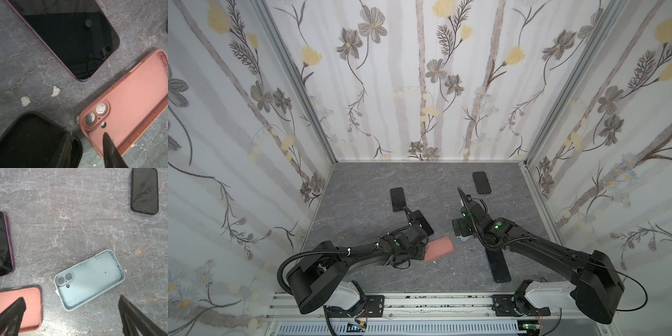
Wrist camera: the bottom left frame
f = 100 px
Q1. How much space is there between your fingertips and the black-cased phone at 144,191? No need to be exact. Say it as you would aloud.
A1. Thirty-four centimetres.

Q2. For this frame, decide whether the end effector is aligned with the pale blue case at 90,275 to within 4.5 centimetres. (yes/no)
A2. No.

Q3. Estimate how far from the lens the pale blue case at 90,275 is. No need to be exact. Say it as you would aloud.
A3. Twenty-two centimetres.

